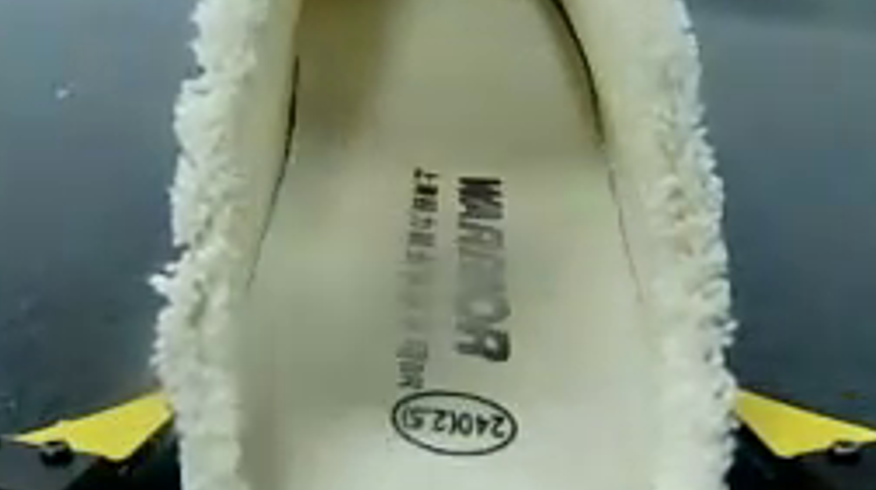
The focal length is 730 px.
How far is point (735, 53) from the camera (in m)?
0.265
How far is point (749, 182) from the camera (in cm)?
19.6
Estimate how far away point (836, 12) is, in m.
0.315
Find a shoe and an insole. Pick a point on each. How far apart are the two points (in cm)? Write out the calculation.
Shoe: at (446, 286), depth ≈ 11.3 cm
Insole: at (446, 401), depth ≈ 9.5 cm
Offset in the image plane ≈ 1.2 cm
Depth offset = 11.3 − 9.5 = 1.8 cm
Distance = √(offset in the image plane² + depth offset²) = √(1.2² + 1.8²) = 2.2 cm
